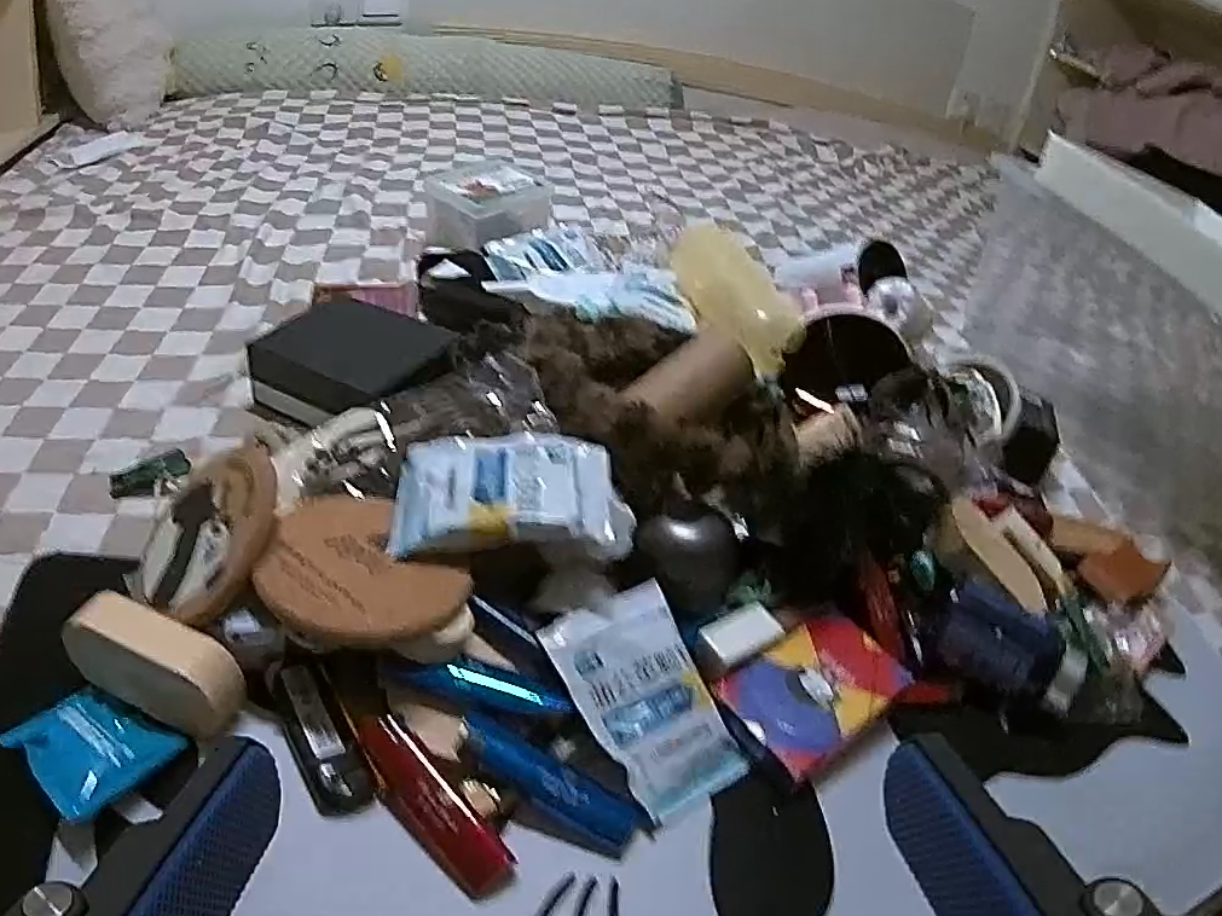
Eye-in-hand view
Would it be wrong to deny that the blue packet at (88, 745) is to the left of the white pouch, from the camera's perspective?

yes

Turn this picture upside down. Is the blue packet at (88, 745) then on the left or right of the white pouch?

right

